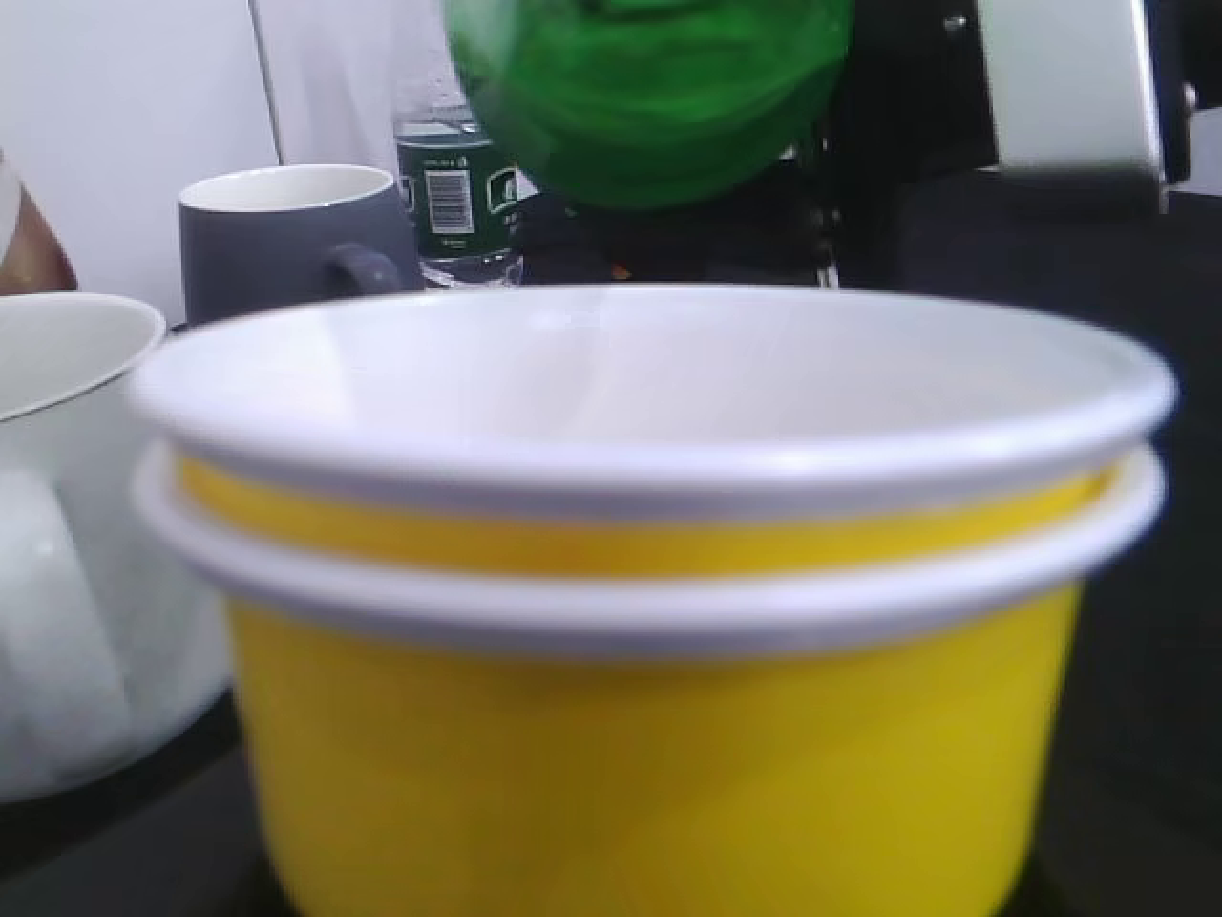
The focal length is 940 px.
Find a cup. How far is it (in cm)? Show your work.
Location: (281, 234)
Edge pixels: (181, 254), (409, 218)
Size in the image = sqrt((409 - 181)**2 + (254 - 218)**2) = 231 px
Actual size ~ 7.5 cm
Distance = focal length * actual size / size in the image = 940 * 7.5 / 231 = 30.5 cm
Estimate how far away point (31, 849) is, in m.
0.183
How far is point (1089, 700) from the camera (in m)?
0.215
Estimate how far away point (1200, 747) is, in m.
0.203
